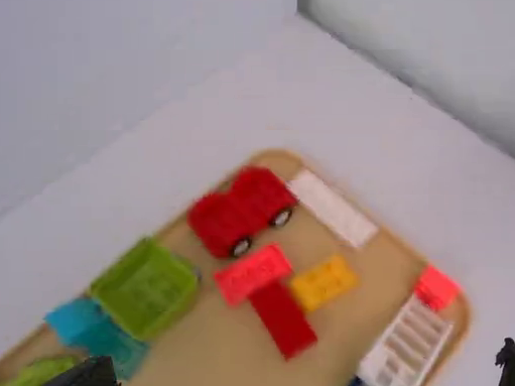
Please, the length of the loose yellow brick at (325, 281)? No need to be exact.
5 centimetres
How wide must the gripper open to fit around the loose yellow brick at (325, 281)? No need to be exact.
3 centimetres
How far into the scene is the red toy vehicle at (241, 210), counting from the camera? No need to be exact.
37 centimetres
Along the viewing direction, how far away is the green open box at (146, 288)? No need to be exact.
34 centimetres
